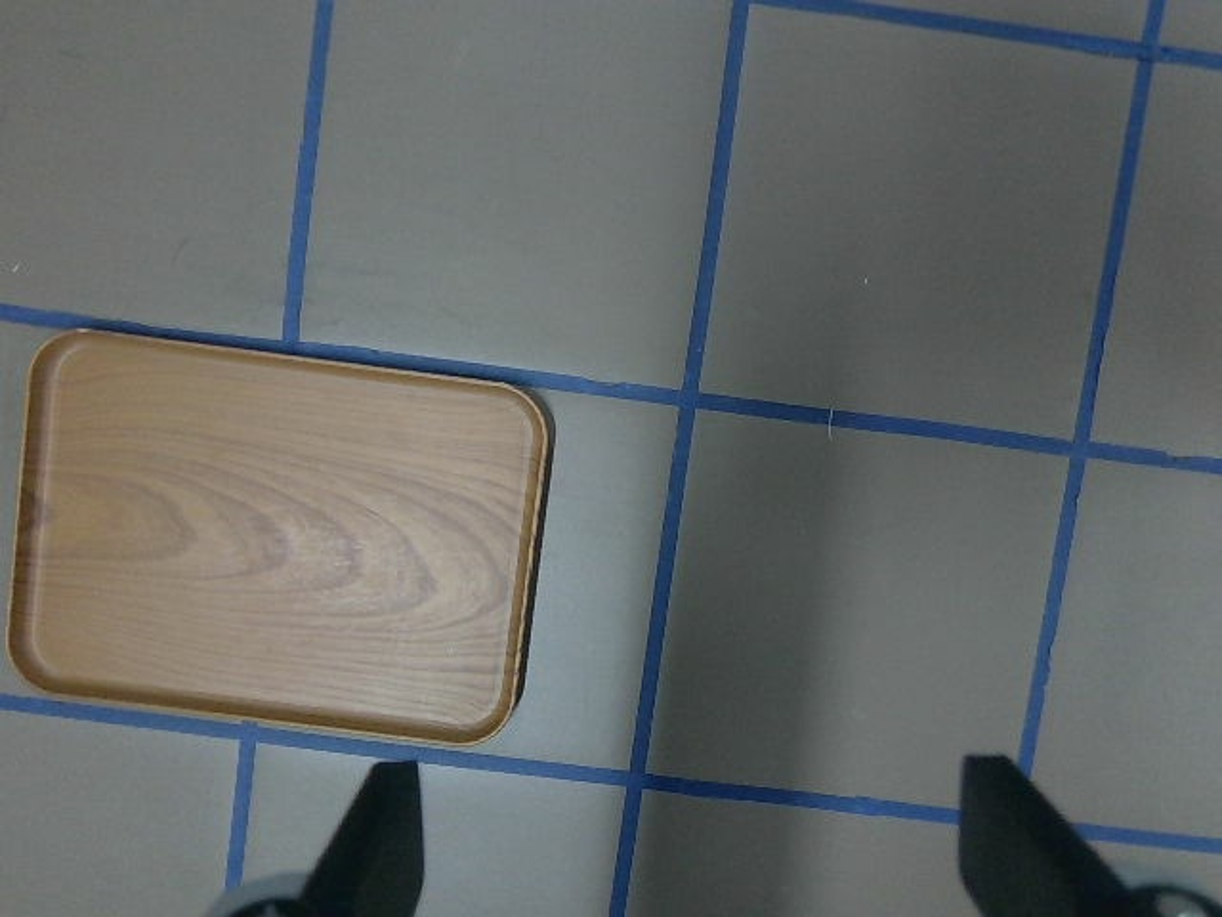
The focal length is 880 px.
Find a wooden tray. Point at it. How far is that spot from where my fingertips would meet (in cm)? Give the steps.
Where the fingertips would meet: pixel (684, 778), depth ≈ 16.0 cm
Wooden tray: pixel (264, 535), depth ≈ 53.7 cm
Forward = object depth − fingertip depth = 53.7 − 16.0 = 37.7 cm
Right of the fingertips ≈ -22.8 cm
Down from the fingertips ≈ -1.0 cm
Distance = √(forward² + right² + down²) = √(37.7² + (-22.8)² + (-1.0)²) = 44.1 cm
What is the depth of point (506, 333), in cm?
53.3
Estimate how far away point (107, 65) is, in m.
0.519
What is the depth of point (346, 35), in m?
0.520
